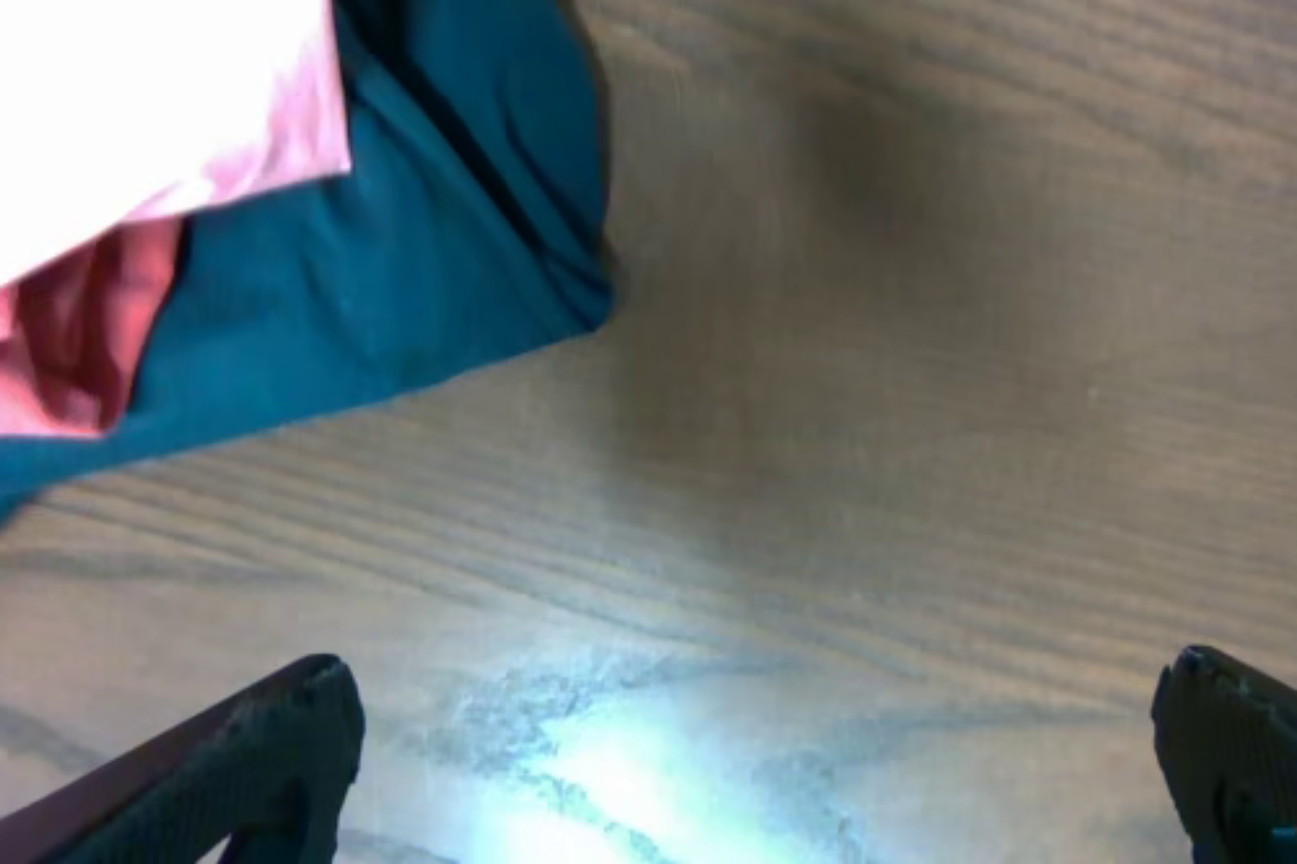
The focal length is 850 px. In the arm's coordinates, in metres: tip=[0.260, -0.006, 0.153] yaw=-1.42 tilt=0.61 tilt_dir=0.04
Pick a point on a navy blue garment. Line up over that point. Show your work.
Navy blue garment: at (377, 278)
Going straight down, the gripper lands at: (712, 590)
Offset right in the image ~ -0.089 m
Offset up in the image ~ 0.080 m
Image right, in the arm's axes = (cos(yaw), sin(yaw)) = (cos(-1.42), sin(-1.42)) = (0.150, -0.989)
Image up, in the arm's axes = (-sin(yaw), cos(yaw)) = (0.989, 0.150)
Move = offset right * image right + offset up * image up = -0.089 * (0.150, -0.989) + 0.080 * (0.989, 0.150) = (0.066, 0.100) m
New position = tip + move = (0.260, -0.006) + (0.066, 0.100) = (0.326, 0.094) m
Distance to move = sqrt(0.066**2 + 0.100**2) = 0.120 m
Lined up to begin with (within 0.02 m)? 0.120 >= 0.02, so no
